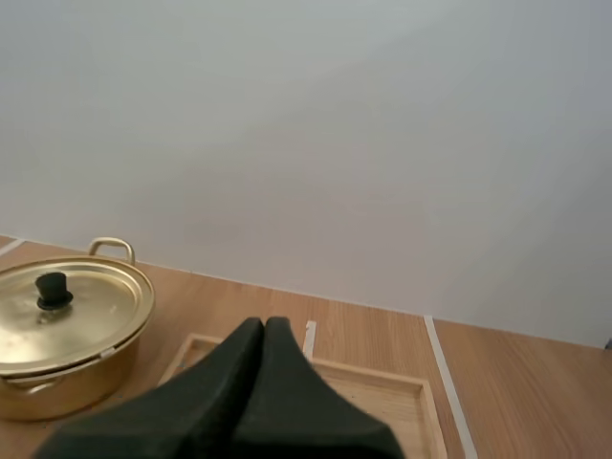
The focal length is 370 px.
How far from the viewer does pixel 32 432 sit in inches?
11.80

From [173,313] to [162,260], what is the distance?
0.374ft

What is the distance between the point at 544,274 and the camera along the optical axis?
492mm

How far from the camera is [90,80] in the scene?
447 mm

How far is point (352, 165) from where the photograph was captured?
0.459m

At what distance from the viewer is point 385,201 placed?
18.64 inches

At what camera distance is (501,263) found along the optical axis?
492 mm

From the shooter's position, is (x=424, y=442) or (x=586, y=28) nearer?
(x=424, y=442)

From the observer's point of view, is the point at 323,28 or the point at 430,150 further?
the point at 430,150

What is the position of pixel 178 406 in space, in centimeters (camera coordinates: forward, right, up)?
(6.0, -2.1, -2.8)

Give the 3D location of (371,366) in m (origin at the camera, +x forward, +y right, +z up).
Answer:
(0.429, 0.073, -0.155)

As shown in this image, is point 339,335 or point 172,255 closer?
point 339,335

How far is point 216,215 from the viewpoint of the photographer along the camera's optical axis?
50.7 centimetres

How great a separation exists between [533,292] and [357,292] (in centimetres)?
24.0

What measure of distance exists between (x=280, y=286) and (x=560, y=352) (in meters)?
0.400

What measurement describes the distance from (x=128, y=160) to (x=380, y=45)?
344mm

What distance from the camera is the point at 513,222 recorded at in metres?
0.467

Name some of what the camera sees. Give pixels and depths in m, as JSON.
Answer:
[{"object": "pot", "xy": [68, 330], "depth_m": 0.308}, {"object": "wooden tray", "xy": [382, 398], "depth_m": 0.377}]
